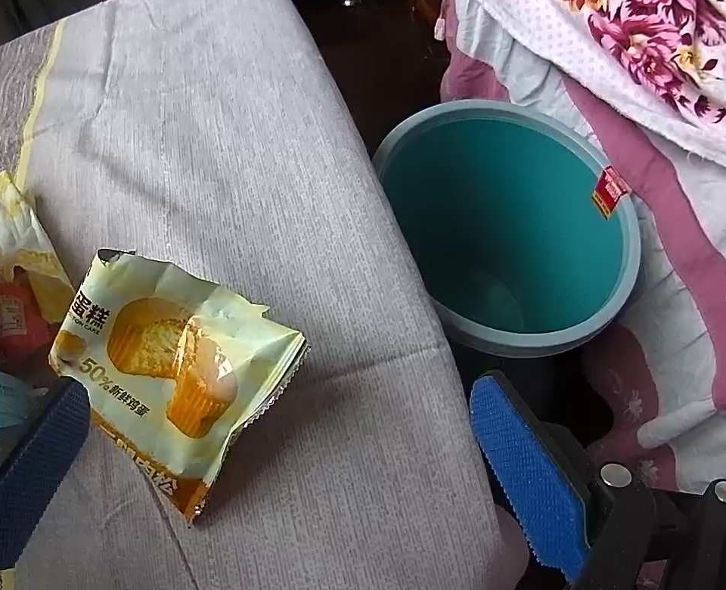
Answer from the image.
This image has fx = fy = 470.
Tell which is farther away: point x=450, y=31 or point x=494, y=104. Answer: It would be point x=450, y=31.
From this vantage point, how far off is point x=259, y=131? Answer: About 30.2 centimeters.
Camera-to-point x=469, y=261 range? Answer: Around 55.9 centimeters.
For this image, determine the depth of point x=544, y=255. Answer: 49.1 centimeters.
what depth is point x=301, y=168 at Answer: Depth: 28.8 centimeters.
